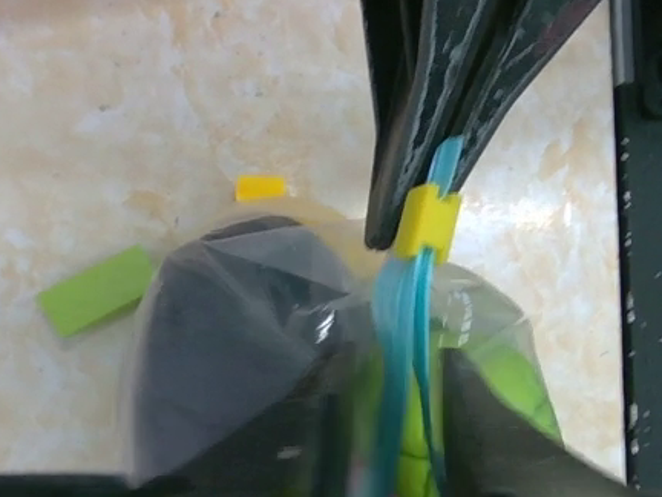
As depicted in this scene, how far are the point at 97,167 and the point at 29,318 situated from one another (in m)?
0.085

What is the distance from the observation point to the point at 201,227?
0.366 metres

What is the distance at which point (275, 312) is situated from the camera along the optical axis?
160 mm

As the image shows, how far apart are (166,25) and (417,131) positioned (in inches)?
11.65

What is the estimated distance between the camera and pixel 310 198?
14.81 inches

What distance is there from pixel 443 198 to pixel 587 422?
11.53 inches

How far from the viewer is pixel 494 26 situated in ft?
0.404

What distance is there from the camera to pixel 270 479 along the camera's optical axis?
0.078 metres

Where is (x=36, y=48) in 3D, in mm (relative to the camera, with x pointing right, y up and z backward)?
(-158, 107, -376)

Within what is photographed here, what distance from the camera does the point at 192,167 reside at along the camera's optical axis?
37.3cm

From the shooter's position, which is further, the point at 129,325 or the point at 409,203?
the point at 129,325

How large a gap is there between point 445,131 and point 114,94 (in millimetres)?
287

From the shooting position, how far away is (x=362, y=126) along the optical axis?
1.278 ft

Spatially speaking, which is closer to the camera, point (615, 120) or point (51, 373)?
point (51, 373)

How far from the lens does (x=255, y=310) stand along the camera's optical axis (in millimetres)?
161

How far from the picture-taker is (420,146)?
13.3 centimetres

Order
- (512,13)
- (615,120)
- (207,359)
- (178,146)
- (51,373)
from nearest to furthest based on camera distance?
1. (512,13)
2. (207,359)
3. (51,373)
4. (178,146)
5. (615,120)

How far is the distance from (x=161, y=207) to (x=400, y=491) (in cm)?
27.7

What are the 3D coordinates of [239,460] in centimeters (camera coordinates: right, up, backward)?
(-1.1, -2.7, -8.4)

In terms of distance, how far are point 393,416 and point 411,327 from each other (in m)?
0.017

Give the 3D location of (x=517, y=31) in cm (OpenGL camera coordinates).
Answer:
(3.5, 4.0, -12.1)

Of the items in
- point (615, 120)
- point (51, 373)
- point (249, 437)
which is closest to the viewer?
point (249, 437)
